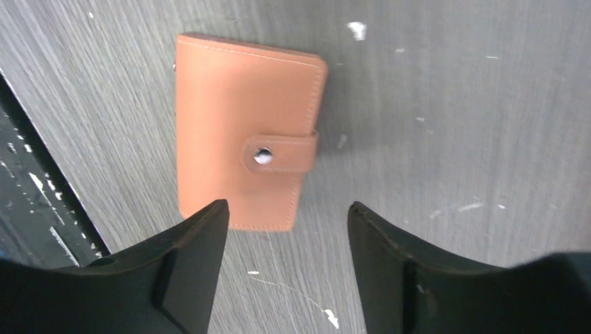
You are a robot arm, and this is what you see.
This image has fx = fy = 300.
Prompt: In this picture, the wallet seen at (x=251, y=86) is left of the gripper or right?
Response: Left

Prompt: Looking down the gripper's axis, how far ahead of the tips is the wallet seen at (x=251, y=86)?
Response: 4.4cm

